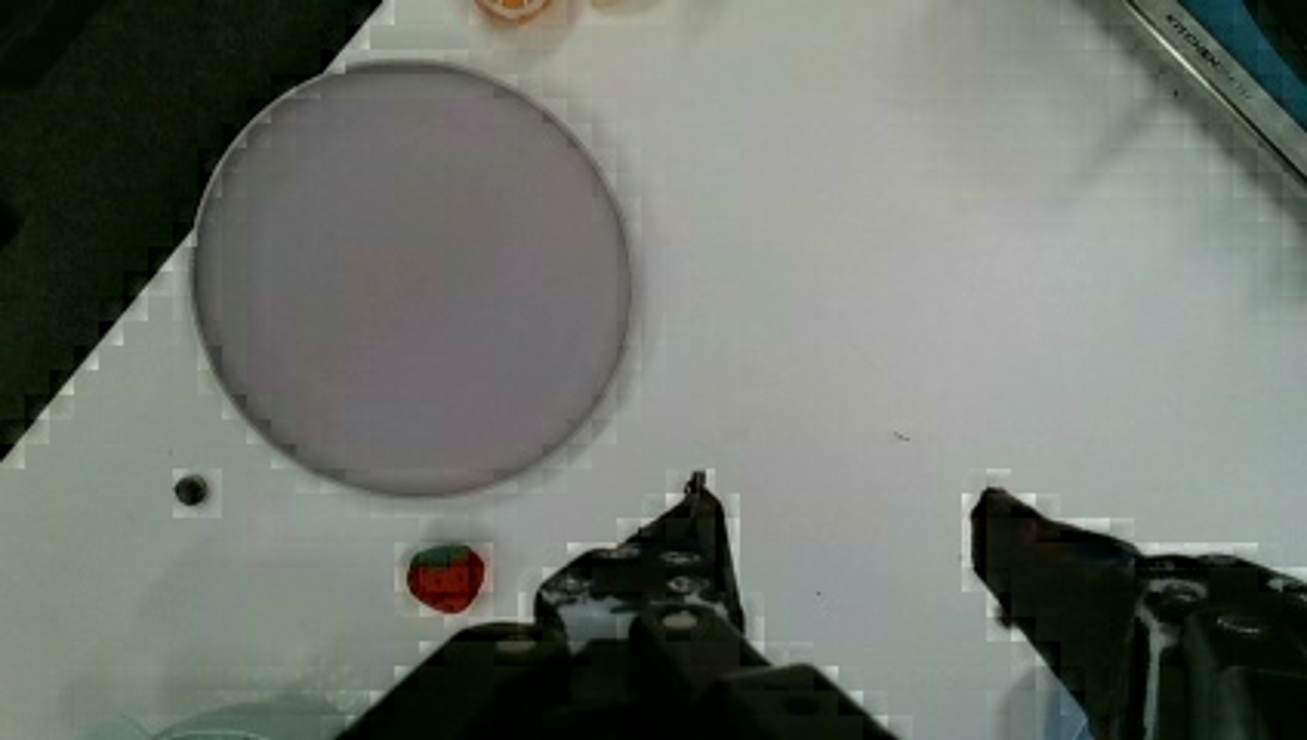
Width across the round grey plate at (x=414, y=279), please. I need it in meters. Approximately 0.22 m.
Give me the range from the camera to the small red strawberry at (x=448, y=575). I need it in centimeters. Approximately 50 cm.
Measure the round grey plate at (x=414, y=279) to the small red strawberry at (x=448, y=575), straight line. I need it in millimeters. Approximately 157 mm.
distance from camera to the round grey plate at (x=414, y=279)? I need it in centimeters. Approximately 49 cm.
